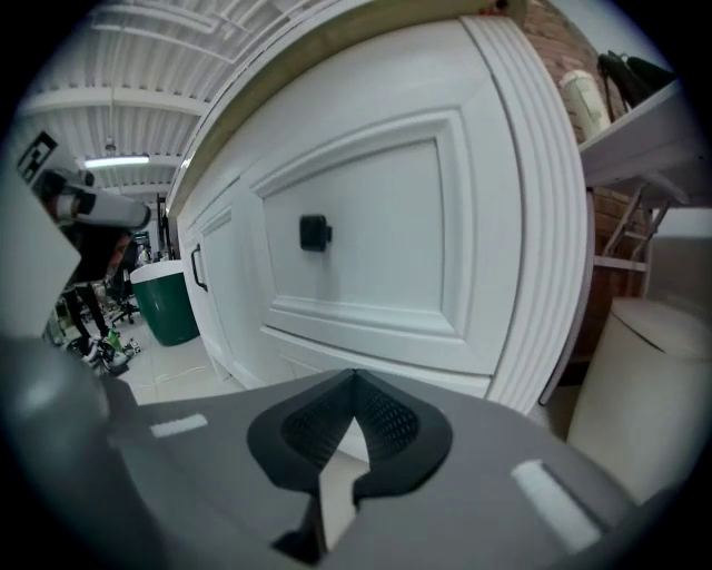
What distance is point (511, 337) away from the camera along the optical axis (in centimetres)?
9.2

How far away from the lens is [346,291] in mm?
149

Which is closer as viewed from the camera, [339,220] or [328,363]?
[339,220]

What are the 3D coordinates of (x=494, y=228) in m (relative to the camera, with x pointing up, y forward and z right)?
(0.034, 0.082, 0.083)

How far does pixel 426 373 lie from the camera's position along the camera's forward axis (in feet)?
0.435

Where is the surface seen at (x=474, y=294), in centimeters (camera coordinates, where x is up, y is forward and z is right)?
(-0.6, 9.9, 7.8)

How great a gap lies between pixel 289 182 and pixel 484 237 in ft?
0.555

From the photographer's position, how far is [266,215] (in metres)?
0.172

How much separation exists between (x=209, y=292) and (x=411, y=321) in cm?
47.2

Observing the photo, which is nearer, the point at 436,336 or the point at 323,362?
the point at 436,336

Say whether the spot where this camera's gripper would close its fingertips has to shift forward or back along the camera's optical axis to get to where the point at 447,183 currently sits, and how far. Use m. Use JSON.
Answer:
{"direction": "back", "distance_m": 0.019}

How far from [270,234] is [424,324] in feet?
0.599

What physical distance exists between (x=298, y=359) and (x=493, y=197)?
0.263 metres

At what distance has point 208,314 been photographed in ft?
1.326

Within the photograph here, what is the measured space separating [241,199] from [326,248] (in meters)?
0.159

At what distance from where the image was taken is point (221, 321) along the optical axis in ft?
1.150

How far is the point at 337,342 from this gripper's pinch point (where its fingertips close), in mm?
67

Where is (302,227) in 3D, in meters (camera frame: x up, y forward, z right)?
(0.049, 0.136, -0.048)

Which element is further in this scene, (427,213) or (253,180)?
(253,180)

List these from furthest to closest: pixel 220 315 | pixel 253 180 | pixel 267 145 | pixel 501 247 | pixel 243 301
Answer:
pixel 220 315 → pixel 243 301 → pixel 253 180 → pixel 267 145 → pixel 501 247

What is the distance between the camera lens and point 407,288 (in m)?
0.122

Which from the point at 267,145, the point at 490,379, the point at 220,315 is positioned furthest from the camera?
the point at 220,315

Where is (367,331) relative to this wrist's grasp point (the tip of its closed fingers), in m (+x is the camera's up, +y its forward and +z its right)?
(0.011, 0.042, 0.016)

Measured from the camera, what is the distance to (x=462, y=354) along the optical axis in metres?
0.112

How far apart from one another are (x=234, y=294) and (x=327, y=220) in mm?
253

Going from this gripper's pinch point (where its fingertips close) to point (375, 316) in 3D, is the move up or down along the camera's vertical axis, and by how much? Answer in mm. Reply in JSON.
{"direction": "up", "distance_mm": 26}

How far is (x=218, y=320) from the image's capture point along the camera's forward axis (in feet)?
1.182
